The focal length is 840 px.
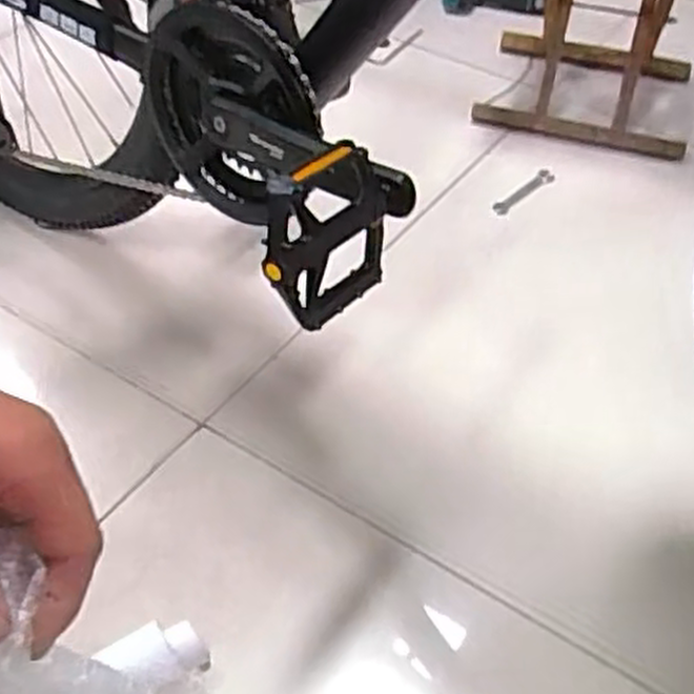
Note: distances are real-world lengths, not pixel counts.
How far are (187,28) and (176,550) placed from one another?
423mm

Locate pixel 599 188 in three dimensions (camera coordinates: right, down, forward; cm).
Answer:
(33.3, -20.8, 106.0)

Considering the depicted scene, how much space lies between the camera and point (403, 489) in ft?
2.587

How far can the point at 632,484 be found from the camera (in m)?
0.750

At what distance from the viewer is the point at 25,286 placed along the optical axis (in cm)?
98.8

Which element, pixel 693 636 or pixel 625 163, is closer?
pixel 693 636

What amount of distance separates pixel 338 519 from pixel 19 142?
1.684 feet

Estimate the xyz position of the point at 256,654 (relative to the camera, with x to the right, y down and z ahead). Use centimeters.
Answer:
(-6.9, 24.1, 67.9)

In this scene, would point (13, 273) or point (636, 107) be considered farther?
point (636, 107)

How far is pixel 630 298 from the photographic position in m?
0.920

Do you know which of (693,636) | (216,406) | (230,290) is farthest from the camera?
(230,290)

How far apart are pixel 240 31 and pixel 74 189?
405 millimetres

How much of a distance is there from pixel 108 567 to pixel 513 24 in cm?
108.6

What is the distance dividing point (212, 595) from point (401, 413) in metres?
0.255

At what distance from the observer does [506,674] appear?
2.155 ft

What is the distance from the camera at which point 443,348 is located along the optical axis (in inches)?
35.59

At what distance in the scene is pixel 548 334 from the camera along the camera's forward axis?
903 mm

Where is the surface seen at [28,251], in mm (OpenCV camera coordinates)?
(-368, -114, 1014)

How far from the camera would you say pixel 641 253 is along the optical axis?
95.6 centimetres

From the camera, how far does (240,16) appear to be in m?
0.590

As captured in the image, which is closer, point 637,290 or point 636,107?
point 637,290

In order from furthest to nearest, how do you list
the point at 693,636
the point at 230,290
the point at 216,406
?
the point at 230,290, the point at 216,406, the point at 693,636
